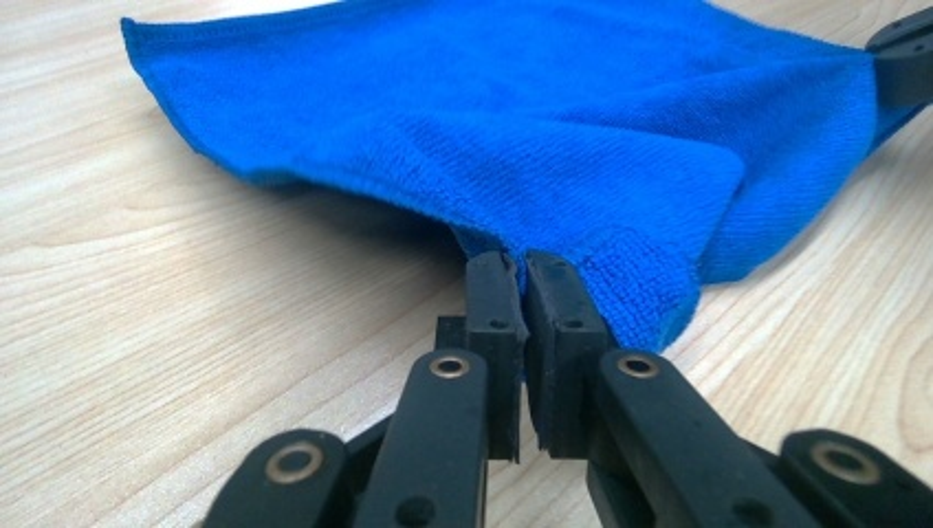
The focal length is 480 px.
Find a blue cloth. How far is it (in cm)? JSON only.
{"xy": [542, 144], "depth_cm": 14.3}
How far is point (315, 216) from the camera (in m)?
0.181
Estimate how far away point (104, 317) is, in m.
0.152
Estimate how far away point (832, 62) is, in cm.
17.5
